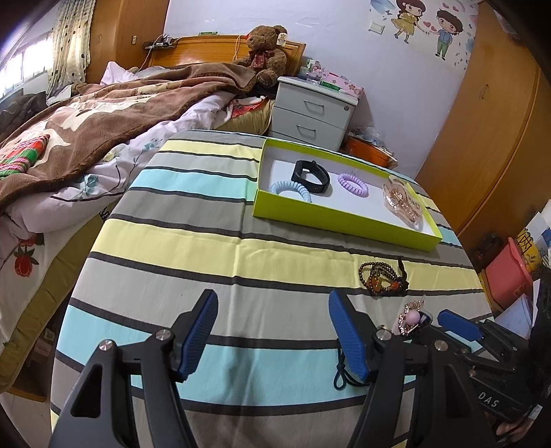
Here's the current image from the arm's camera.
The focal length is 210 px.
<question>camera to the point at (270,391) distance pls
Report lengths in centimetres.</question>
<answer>Approx. 12 centimetres.</answer>
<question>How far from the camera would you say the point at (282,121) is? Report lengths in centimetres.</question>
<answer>Approx. 98 centimetres.</answer>
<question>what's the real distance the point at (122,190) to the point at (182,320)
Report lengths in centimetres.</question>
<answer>Approx. 44 centimetres.</answer>
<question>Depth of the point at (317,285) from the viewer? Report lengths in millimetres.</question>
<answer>Approx. 187 millimetres.</answer>
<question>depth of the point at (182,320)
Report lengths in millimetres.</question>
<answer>Approx. 84 millimetres.</answer>
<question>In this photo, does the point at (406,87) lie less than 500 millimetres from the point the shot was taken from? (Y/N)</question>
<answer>N.</answer>
